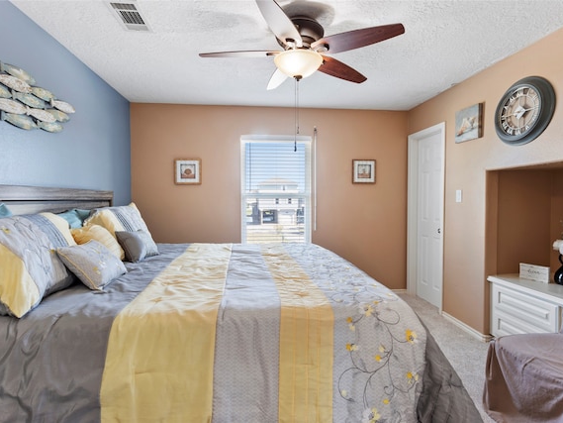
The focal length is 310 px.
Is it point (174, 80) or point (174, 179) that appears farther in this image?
point (174, 179)

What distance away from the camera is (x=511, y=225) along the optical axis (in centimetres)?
274

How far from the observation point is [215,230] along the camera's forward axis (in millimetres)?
3776

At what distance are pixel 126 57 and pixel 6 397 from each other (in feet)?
7.74

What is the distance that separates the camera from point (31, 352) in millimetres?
1162

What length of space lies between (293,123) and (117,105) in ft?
6.45

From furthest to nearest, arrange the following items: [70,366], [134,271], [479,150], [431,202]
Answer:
1. [431,202]
2. [479,150]
3. [134,271]
4. [70,366]

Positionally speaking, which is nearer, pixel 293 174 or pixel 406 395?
pixel 406 395

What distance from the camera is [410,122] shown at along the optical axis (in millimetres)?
3897

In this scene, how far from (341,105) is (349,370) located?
3168 mm

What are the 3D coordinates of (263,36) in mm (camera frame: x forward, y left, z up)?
(2134, 123, 1214)

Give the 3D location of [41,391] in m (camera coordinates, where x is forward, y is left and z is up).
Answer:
(1.15, 0.90, -0.67)

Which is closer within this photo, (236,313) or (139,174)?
(236,313)

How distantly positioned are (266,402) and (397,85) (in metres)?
2.99

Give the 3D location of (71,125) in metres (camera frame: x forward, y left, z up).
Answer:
(2.45, 1.67, 0.69)

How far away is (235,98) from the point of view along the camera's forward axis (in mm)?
3442

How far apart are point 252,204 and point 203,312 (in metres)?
2.68

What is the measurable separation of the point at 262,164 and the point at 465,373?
9.43 ft

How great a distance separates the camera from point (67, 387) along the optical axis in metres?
1.16

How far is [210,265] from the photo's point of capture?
6.89 feet

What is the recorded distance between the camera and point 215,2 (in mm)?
1779

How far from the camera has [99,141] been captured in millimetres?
2897

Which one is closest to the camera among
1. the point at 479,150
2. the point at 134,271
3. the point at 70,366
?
the point at 70,366
